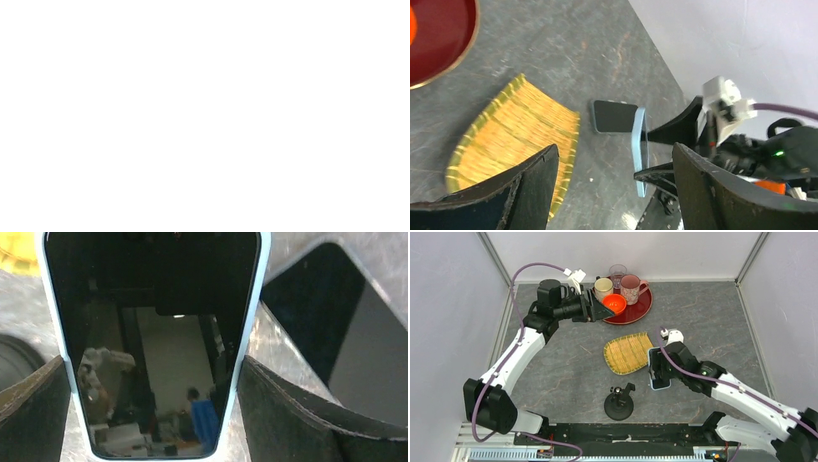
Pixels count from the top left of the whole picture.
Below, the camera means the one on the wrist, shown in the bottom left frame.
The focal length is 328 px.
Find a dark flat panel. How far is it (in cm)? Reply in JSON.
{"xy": [345, 332], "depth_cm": 23.6}
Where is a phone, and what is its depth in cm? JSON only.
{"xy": [153, 300], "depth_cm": 11.7}
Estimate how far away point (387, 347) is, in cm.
23.2
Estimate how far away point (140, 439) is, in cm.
15.9
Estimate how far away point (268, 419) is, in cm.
10.6
